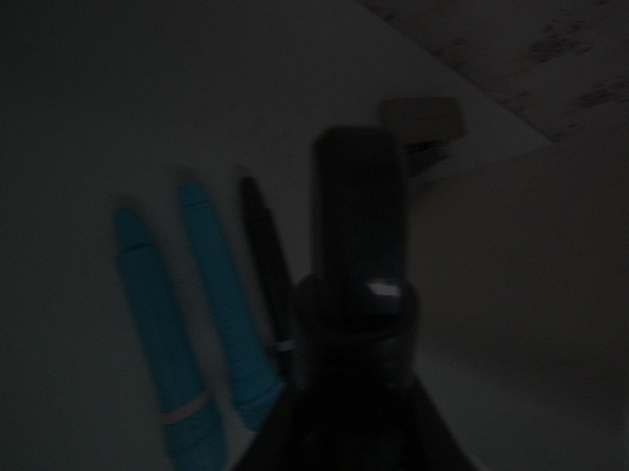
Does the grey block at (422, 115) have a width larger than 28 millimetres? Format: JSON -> {"answer": true}
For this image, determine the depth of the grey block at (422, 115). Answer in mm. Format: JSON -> {"answer_mm": 406}
